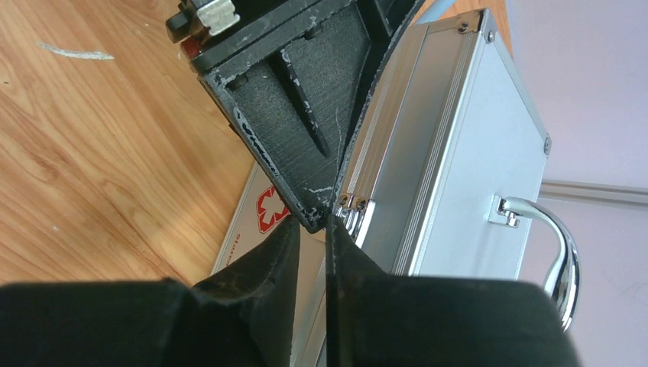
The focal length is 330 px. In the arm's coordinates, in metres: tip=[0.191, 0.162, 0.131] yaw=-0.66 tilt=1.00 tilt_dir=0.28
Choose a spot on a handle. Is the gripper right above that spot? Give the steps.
Handle: pixel (561, 282)
Where the gripper would land: (200, 190)
Offset right in the image ~ 0.101 m
Offset up in the image ~ -0.036 m
Image right, in the arm's axes = (cos(yaw), sin(yaw)) = (cos(-0.66), sin(-0.66)) = (0.790, -0.613)
Image up, in the arm's axes = (-sin(yaw), cos(yaw)) = (0.613, 0.790)
Move = offset right * image right + offset up * image up = 0.101 * (0.790, -0.613) + (-0.036) * (0.613, 0.790) = (0.058, -0.090) m
New position = tip + move = (0.191, 0.162) + (0.058, -0.090) = (0.249, 0.072) m
Length of the move = sqrt(0.058**2 + (-0.090)**2) = 0.107 m
Lined up (within 0.02 m)? 0.107 >= 0.02, so no
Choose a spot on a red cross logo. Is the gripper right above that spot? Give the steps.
Red cross logo: pixel (270, 208)
Where the gripper would land: (200, 190)
Offset right in the image ~ 0.036 m
Offset up in the image ~ -0.012 m
Image right, in the arm's axes = (cos(yaw), sin(yaw)) = (cos(-0.66), sin(-0.66)) = (0.790, -0.613)
Image up, in the arm's axes = (-sin(yaw), cos(yaw)) = (0.613, 0.790)
Move = offset right * image right + offset up * image up = 0.036 * (0.790, -0.613) + (-0.012) * (0.613, 0.790) = (0.021, -0.032) m
New position = tip + move = (0.191, 0.162) + (0.021, -0.032) = (0.212, 0.130) m
Length of the move = sqrt(0.021**2 + (-0.032)**2) = 0.038 m
Lined up (within 0.02 m)? 0.038 >= 0.02, so no
